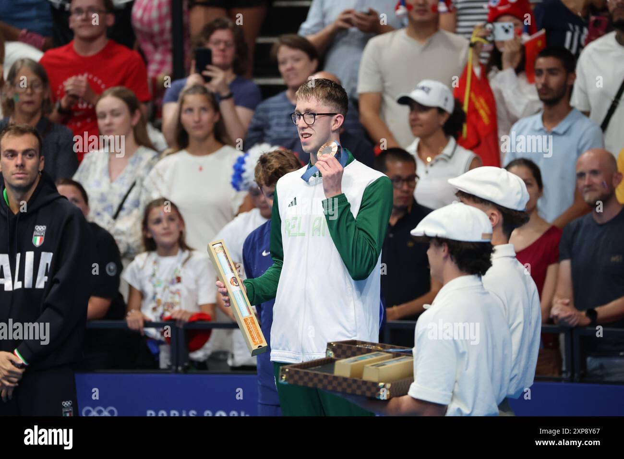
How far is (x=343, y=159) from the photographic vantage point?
26.9ft

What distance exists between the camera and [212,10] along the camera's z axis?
1741cm

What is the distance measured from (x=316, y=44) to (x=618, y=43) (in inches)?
121

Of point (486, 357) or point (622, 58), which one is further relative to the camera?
point (622, 58)

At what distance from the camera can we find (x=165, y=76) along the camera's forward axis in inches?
690

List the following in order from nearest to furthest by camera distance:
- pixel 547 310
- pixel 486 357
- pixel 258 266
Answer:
pixel 486 357 < pixel 258 266 < pixel 547 310

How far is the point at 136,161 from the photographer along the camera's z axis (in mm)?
15508

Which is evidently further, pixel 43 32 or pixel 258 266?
pixel 43 32

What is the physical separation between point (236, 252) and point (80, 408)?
5.18ft

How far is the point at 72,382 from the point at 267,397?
4.89 ft

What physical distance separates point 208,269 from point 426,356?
7.46 meters

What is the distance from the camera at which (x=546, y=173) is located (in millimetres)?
14562

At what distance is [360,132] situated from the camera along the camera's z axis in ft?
50.6

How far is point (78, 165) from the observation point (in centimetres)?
1584

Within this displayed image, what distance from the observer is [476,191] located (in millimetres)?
7918

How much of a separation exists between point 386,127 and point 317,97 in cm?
780

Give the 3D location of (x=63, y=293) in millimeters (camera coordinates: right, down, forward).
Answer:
(-1465, 377, 10719)

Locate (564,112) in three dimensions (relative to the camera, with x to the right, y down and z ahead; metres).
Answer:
(2.04, -0.95, 14.73)

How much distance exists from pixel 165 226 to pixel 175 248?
0.27 metres

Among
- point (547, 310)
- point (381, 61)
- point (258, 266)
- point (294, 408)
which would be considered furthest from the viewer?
point (381, 61)

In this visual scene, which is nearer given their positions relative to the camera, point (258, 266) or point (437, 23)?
point (258, 266)

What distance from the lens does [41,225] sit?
11.0 meters
